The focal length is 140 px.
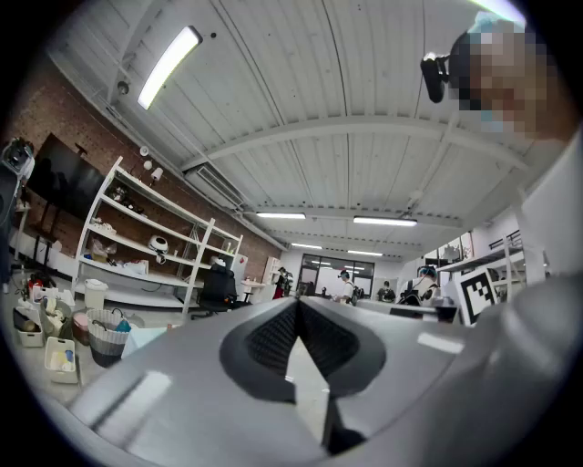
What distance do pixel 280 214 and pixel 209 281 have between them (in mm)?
2010

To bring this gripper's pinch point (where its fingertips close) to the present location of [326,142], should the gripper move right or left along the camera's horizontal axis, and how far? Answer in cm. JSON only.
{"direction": "right", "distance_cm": 40.5}

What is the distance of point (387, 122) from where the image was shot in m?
0.92

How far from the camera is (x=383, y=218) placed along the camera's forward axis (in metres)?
2.20

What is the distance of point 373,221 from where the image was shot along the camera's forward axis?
2315 mm

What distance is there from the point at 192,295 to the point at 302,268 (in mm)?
4016

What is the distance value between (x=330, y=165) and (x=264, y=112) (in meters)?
1.13

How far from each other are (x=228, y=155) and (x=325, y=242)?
12.924ft

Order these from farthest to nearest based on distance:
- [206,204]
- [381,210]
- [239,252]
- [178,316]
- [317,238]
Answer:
[317,238] → [239,252] → [206,204] → [381,210] → [178,316]

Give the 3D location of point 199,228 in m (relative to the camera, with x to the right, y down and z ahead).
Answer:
(-2.239, -0.096, 2.903)

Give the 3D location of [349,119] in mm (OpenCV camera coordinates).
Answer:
(550, -1117, 1080)

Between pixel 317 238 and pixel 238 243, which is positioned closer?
pixel 238 243

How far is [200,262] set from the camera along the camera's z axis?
115.50 inches

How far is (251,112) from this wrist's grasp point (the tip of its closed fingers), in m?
1.95

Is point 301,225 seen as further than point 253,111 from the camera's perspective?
Yes

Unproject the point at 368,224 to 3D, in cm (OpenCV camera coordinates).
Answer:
(192.8, -19.8, 328.9)

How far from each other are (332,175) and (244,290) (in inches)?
150.01

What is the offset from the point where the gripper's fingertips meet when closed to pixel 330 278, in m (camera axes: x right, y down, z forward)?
(1.400, 1.737, 4.958)

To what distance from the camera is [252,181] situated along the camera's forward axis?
2.63 metres

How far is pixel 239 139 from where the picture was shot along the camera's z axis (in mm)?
1627

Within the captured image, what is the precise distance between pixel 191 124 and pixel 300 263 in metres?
5.48

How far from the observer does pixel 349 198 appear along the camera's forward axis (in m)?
2.49

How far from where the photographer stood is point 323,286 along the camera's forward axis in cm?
500.3

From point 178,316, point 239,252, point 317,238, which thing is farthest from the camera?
point 317,238

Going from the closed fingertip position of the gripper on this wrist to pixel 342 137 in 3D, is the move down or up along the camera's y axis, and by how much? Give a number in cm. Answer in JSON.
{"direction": "up", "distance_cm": 119.4}

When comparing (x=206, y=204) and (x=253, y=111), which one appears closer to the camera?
(x=253, y=111)

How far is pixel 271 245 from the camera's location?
20.529 ft
